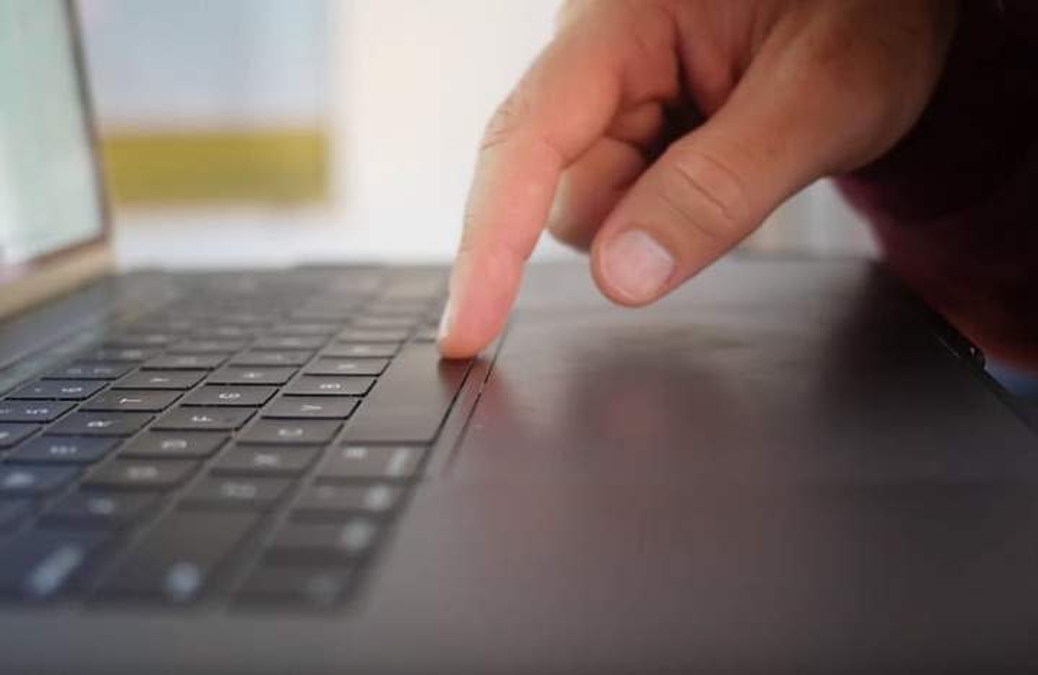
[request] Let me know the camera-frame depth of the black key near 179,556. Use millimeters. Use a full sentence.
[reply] Seen from the camera, the black key near 179,556 lies at a depth of 272 mm.
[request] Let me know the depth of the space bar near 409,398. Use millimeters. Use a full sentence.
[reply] Seen from the camera, the space bar near 409,398 lies at a depth of 348 mm.
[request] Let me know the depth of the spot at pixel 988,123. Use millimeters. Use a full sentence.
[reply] Seen from the camera, the spot at pixel 988,123 lies at a depth of 494 mm.
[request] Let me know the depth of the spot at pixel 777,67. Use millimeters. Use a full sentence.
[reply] Seen from the camera, the spot at pixel 777,67 lies at a depth of 395 mm.
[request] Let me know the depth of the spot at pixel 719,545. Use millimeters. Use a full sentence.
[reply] Seen from the camera, the spot at pixel 719,545 lies at a depth of 274 mm.
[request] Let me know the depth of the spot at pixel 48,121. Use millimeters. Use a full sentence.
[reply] Seen from the camera, the spot at pixel 48,121 lies at a depth of 499 mm.
